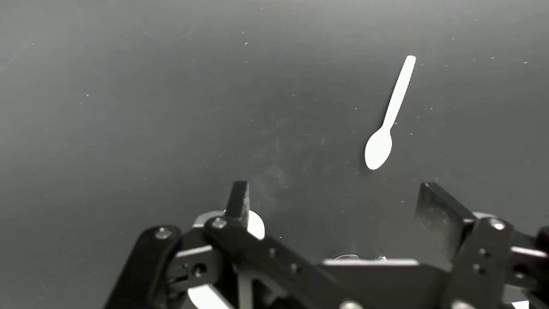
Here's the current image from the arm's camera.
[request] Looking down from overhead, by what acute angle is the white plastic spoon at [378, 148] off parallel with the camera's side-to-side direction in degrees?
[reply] 73°
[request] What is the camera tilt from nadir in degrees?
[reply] 22°
